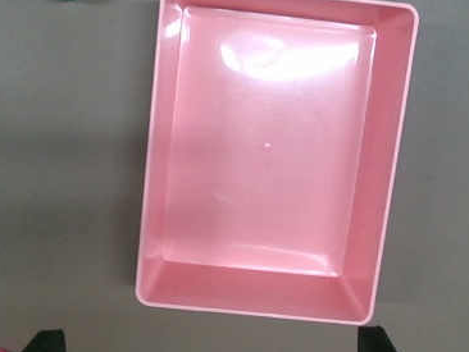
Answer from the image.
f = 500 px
With the gripper as reference, the pink bin at (154,140) sits to the left.
The z-distance from the camera to the pink bin at (154,140) is 49.1 cm.
